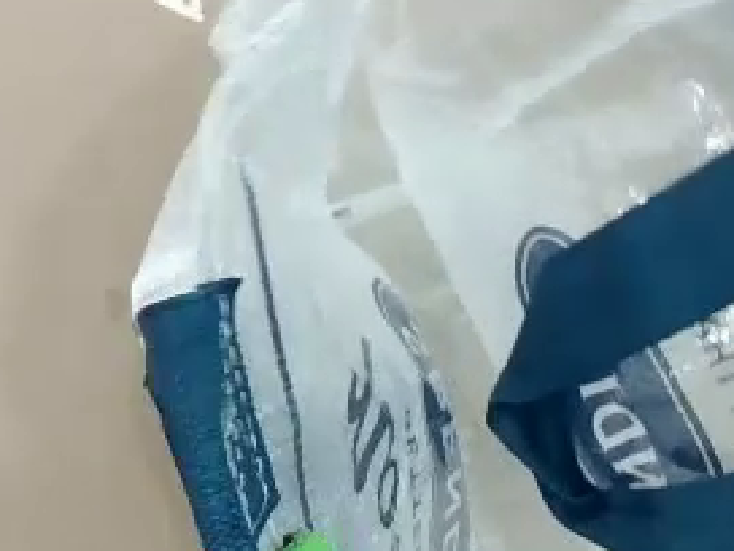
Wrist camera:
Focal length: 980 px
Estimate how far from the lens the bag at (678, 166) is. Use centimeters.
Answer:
23.6 cm
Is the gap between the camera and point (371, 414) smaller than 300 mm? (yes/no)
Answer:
yes
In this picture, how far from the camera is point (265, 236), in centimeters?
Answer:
16.0 cm
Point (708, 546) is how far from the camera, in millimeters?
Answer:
254 mm
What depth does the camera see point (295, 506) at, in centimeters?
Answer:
15.3 cm
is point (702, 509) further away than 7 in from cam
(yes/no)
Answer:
yes
